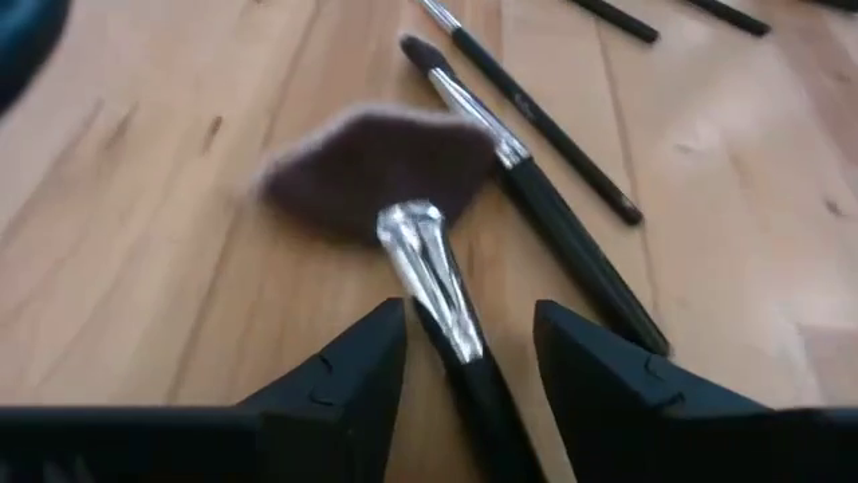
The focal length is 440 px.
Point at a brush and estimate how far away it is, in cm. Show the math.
Location: (540, 203)
Opposite edges: (519, 207), (550, 184)
Span in the image = √((550 − 519)² + (207 − 184)²) = 39 px
Real span ≈ 1.1 cm
Distance from the camera = focal length × real span ÷ span in the image = 440 × 1.1 ÷ 39 = 12.4 cm
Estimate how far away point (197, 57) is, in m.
0.13
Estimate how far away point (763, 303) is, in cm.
10.5
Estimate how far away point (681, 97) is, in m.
0.14
